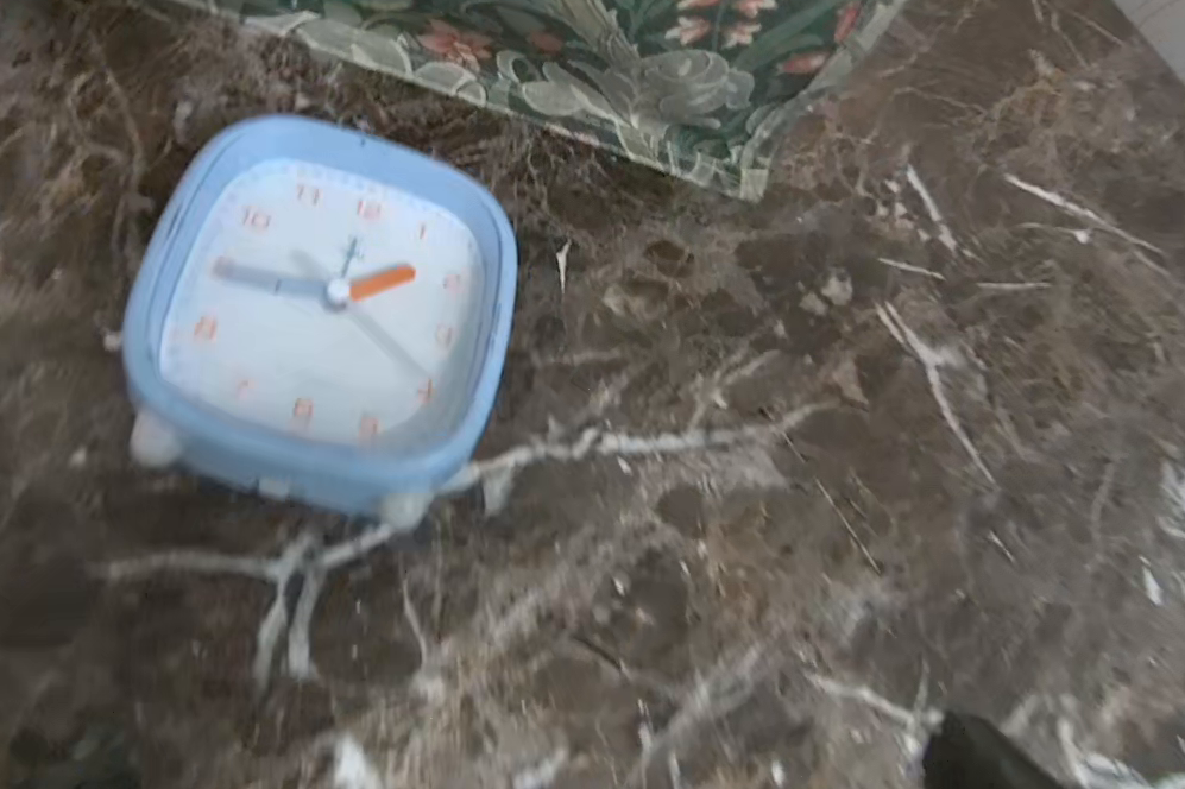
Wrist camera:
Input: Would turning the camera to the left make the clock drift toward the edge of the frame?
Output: no
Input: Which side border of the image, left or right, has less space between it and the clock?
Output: left
